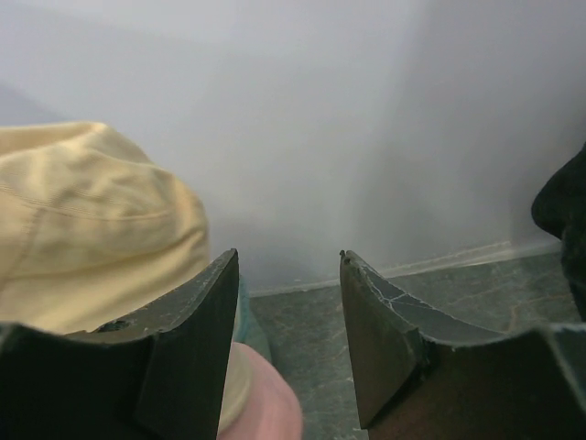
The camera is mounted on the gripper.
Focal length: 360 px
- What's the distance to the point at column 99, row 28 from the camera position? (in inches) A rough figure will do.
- Roughly 21 inches from the viewpoint.
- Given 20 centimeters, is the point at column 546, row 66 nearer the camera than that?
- No
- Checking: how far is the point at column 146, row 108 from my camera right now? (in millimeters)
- About 593 millimeters from the camera.
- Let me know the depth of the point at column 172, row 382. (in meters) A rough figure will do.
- Approximately 0.07 meters.
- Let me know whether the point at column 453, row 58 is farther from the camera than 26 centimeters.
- Yes
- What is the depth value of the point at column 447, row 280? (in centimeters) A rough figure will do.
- The camera is 65 centimeters from the point at column 447, row 280.
